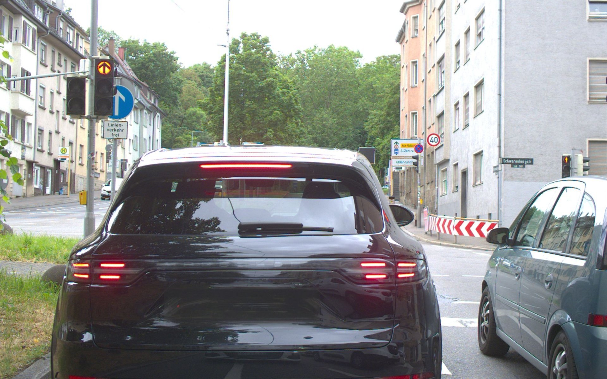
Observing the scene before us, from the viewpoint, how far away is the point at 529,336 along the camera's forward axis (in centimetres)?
782

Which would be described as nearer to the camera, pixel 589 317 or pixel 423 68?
pixel 589 317

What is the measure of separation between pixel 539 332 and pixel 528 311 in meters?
0.43

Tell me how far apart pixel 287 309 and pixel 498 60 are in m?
35.8

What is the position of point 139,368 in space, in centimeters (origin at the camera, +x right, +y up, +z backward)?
(-75, -83, -498)

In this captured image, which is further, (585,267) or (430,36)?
(430,36)

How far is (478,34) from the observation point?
45.4 metres

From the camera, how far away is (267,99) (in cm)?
6413

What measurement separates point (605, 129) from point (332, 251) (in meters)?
32.6

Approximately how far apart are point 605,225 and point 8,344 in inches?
191

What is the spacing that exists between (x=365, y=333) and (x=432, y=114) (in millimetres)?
58229

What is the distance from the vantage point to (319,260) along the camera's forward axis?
16.0ft

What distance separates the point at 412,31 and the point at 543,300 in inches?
2586

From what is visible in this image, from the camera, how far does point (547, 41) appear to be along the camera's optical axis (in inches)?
1424

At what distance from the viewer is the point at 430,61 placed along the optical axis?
64.2 meters

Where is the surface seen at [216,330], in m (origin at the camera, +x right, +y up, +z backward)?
(-0.38, -0.65, -4.91)

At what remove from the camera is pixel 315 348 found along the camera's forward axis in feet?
16.3

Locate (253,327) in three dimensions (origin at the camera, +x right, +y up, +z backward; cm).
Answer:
(-21, -62, -480)

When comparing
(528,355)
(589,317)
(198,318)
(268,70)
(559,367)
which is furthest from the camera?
(268,70)

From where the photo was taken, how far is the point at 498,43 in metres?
39.7

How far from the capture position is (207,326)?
4.90 metres

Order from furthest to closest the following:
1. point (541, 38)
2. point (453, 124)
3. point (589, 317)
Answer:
point (453, 124), point (541, 38), point (589, 317)

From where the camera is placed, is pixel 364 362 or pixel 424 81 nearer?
pixel 364 362
